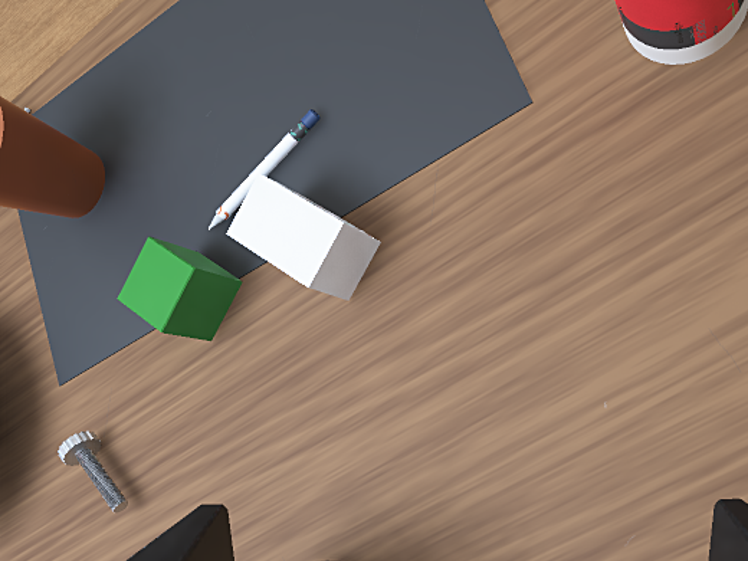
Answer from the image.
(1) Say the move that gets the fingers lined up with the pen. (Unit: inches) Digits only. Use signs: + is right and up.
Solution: -4.7, 1.3
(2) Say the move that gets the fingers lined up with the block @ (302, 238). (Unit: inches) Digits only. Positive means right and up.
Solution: -3.4, 0.1
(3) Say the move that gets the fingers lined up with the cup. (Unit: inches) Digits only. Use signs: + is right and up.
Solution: -10.2, 1.2
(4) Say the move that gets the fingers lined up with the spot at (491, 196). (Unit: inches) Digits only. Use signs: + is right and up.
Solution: 0.5, 0.9
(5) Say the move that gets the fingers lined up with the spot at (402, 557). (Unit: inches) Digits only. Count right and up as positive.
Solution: -1.3, -6.2
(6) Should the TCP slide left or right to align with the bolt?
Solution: left
